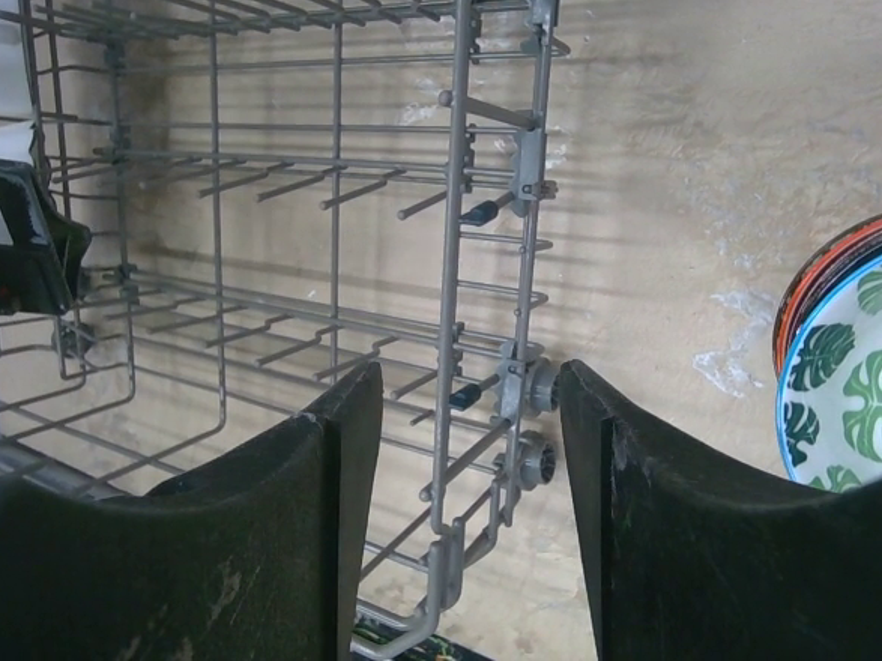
Approach-axis distance from fingertips to the leaf bowl near (860, 413), please.
Answer:
0.023 m
Would the gripper have to move left or right to meet the leaf bowl near (860, 413)?
Answer:
Right
